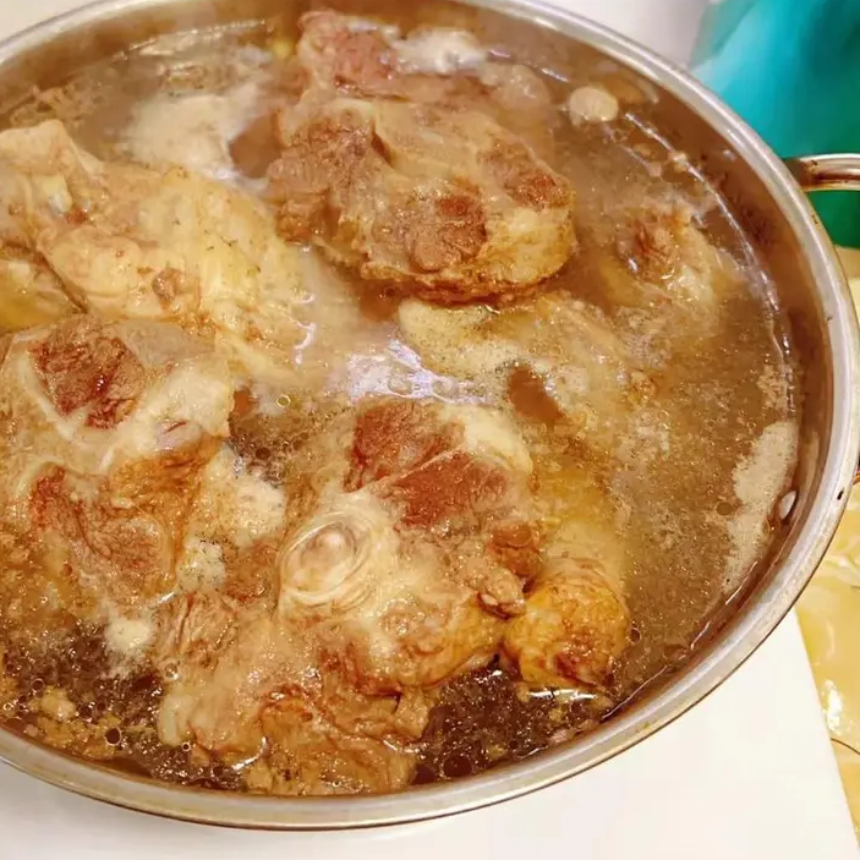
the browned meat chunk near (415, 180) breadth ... 10 centimeters
